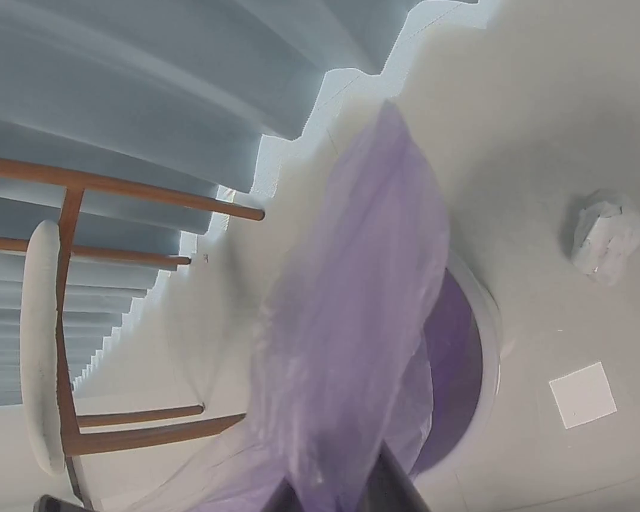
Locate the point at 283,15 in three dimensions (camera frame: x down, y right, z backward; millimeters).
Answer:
(-378, -64, -419)

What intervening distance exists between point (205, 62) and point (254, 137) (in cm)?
24.4

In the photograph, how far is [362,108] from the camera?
0.538 metres

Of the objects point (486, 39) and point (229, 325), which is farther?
point (229, 325)

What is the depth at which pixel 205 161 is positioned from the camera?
1.914ft

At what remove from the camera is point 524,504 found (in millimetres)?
284

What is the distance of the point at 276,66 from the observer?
49.2 cm

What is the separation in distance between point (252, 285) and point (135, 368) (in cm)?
85.2

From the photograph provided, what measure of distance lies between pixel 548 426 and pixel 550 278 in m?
0.190

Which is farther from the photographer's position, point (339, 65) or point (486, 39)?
point (339, 65)

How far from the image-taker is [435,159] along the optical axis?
0.437 m

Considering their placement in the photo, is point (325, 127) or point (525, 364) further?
point (325, 127)

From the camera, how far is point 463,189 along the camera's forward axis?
406 mm

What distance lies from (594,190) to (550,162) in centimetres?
6.7

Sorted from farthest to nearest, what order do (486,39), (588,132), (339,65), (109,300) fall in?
(109,300) > (339,65) > (486,39) > (588,132)

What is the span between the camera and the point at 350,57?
47.8 cm

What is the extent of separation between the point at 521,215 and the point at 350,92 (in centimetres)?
39.4

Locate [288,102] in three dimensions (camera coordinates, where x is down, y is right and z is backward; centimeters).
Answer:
(-28.2, -6.2, -54.1)

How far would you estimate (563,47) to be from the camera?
310 millimetres

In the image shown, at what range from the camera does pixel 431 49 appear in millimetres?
452

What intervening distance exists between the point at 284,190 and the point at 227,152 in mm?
144

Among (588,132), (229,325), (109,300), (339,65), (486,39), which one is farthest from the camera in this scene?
(109,300)

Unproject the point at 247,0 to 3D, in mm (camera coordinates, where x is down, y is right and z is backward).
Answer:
(-384, -116, -387)
